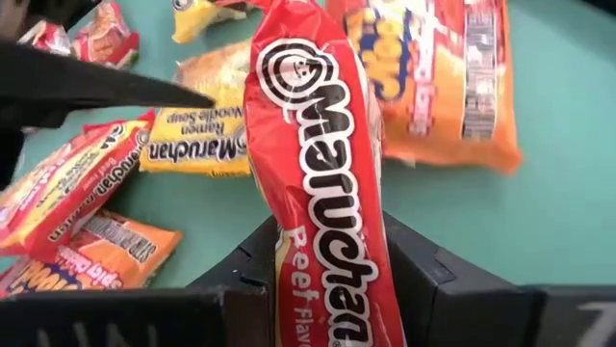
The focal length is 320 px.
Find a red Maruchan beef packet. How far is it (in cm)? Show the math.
Position in the image: (313, 121)
Edge pixels: (259, 182), (378, 168)
Apparent span = √((378 − 259)² + (182 − 168)²) = 120 px
Physical span ≈ 2.6 cm
Distance = focal length × physical span ÷ apparent span = 320 × 2.6 ÷ 120 = 6.9 cm
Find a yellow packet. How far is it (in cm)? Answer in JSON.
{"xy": [195, 145], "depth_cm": 21.1}
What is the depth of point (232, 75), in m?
0.217
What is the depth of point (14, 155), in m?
0.145
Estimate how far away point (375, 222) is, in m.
0.064
